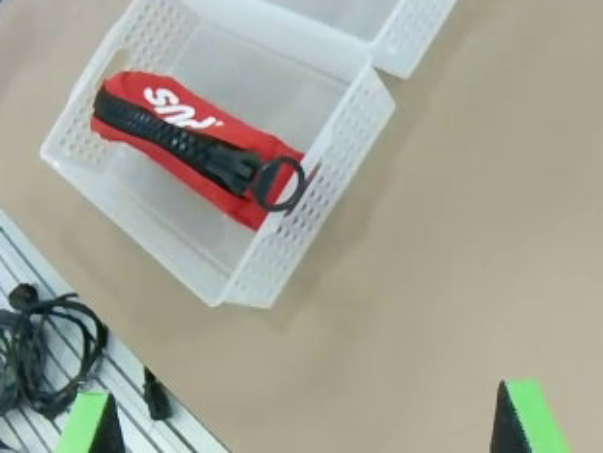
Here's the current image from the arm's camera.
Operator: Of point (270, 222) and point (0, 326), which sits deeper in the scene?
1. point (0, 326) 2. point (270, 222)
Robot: 1
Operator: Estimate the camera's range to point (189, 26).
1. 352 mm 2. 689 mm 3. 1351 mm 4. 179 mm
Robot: 2
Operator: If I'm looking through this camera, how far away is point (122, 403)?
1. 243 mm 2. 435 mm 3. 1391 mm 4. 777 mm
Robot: 4
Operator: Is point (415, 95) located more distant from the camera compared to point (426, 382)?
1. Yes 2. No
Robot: 1
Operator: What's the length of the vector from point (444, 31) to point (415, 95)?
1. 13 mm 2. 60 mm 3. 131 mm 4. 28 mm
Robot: 2
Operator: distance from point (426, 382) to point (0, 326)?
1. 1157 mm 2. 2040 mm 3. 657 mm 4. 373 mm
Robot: 3
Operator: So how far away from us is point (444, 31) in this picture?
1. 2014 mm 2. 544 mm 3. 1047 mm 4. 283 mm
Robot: 2
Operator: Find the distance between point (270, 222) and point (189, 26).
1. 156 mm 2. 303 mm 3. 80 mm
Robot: 2
